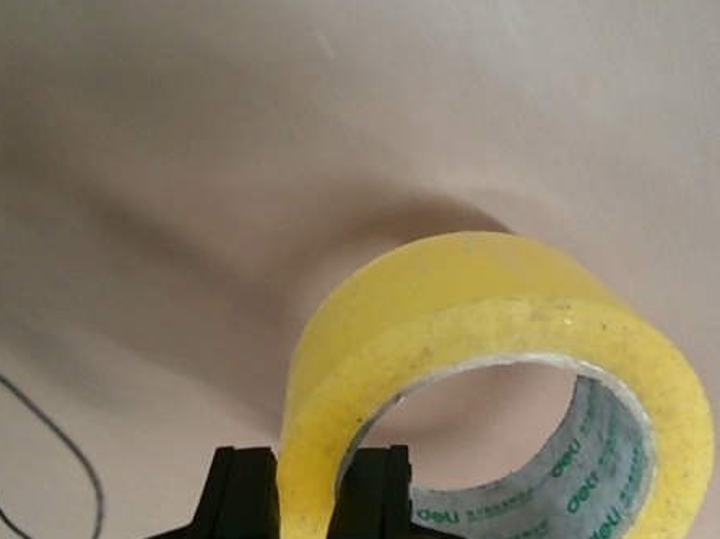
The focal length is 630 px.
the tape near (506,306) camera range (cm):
13.7
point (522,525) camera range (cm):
19.3
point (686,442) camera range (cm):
15.6
